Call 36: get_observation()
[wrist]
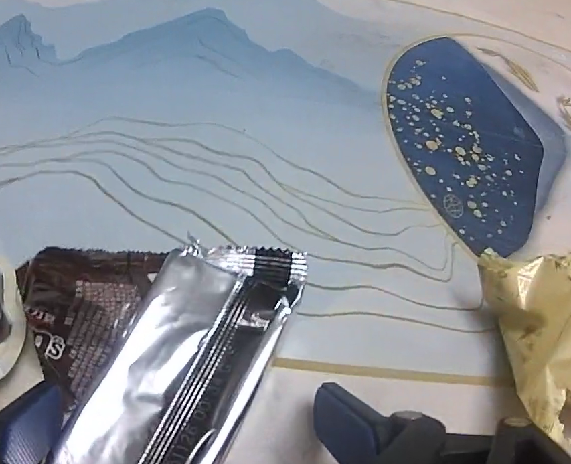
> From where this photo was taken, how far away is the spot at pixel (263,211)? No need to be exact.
211 millimeters.
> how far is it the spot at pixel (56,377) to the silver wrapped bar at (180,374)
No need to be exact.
45 millimeters.
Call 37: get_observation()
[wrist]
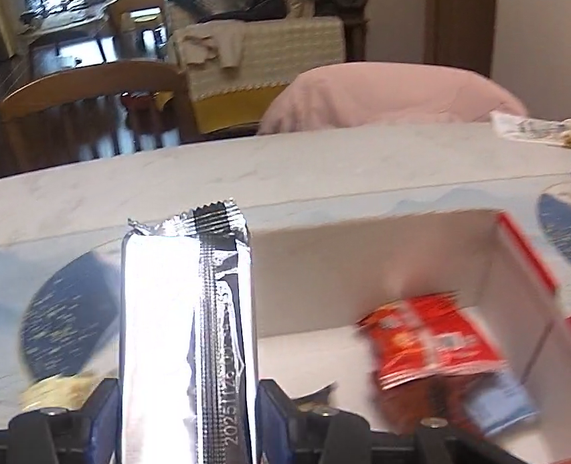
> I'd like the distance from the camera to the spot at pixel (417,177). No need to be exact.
638 millimeters.
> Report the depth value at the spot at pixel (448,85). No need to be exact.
849 millimeters.
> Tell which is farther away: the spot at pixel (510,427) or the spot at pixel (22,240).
The spot at pixel (22,240).
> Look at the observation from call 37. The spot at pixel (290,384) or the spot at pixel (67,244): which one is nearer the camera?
The spot at pixel (290,384).
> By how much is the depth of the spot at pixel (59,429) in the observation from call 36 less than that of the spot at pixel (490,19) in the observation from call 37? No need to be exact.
2075 millimeters.
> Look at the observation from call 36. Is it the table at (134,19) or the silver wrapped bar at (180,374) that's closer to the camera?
The silver wrapped bar.
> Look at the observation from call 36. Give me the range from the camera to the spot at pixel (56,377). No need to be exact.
149 millimeters.
